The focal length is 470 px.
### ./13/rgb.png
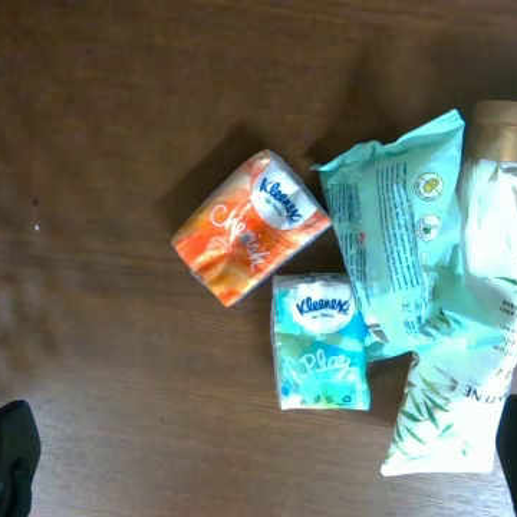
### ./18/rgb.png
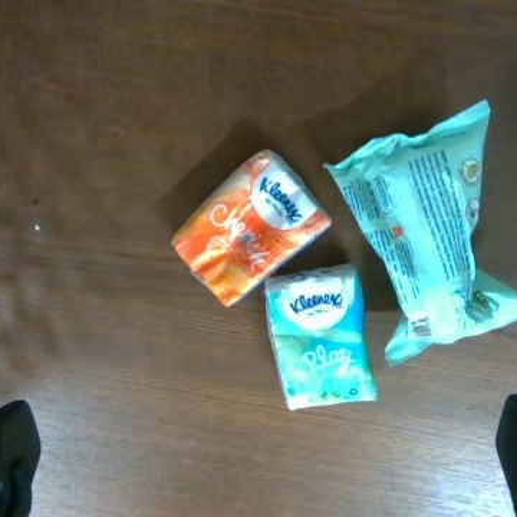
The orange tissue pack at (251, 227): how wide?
~5.3 cm
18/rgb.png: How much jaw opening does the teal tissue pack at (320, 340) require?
~5.1 cm
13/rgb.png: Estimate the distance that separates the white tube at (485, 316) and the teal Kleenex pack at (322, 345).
~8.4 cm
